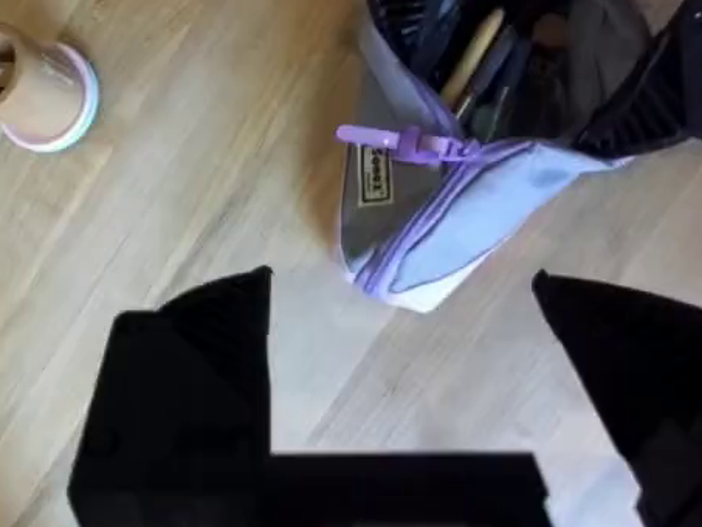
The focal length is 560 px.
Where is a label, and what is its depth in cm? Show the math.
Location: (375, 183)
Edge pixels: (375, 149), (375, 205)
Size in pixels = 205 - 149 = 56 px
True size ~ 3.0 cm
Distance from the camera = focal length * true size / size in pixels = 560 * 3.0 / 56 = 30.0 cm
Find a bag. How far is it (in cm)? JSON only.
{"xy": [443, 191], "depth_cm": 28.4}
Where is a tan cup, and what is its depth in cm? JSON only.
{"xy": [34, 101], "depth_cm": 36.7}
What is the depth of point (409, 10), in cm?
29.1
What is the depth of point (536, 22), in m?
0.314
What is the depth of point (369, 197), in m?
0.310
